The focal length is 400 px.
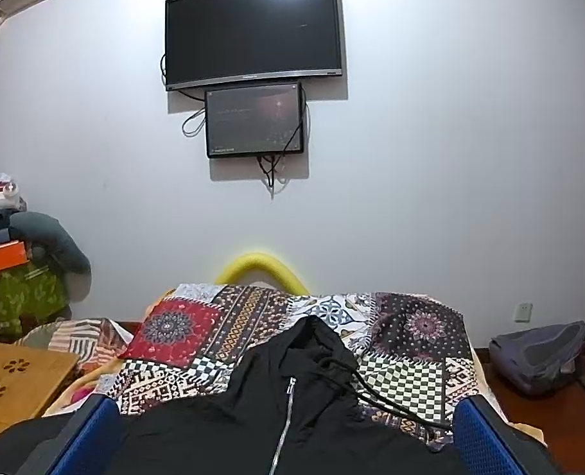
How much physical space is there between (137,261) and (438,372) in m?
1.458

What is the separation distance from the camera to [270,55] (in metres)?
1.462

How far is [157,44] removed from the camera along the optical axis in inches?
61.22

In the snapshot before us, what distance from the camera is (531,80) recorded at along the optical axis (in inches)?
56.22

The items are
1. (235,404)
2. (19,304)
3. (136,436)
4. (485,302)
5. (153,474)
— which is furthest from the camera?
(485,302)

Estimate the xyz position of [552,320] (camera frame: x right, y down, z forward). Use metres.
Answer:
(1.289, 0.366, 1.624)

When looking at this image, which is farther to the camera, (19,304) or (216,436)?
(19,304)

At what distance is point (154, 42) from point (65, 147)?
660 mm

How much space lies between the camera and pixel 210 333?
0.831 meters

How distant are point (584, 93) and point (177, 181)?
1925 millimetres

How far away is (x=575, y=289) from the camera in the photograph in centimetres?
157.9

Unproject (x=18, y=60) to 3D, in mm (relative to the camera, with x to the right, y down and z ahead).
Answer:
(-1442, -1018, 1610)

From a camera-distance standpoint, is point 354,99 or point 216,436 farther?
point 354,99

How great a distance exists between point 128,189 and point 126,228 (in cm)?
18.7

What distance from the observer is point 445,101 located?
1.497 metres

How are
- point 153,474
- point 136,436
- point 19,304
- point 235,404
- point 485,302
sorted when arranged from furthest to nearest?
point 485,302, point 19,304, point 235,404, point 136,436, point 153,474

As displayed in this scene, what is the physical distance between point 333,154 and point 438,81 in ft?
1.797

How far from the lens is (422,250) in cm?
163.0

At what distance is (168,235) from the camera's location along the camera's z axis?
1.723m

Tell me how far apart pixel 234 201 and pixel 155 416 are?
1217 millimetres

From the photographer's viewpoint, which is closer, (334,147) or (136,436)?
(136,436)

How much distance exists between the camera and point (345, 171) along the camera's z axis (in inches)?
62.90

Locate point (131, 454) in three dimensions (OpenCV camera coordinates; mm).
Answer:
(-216, 284, 439)
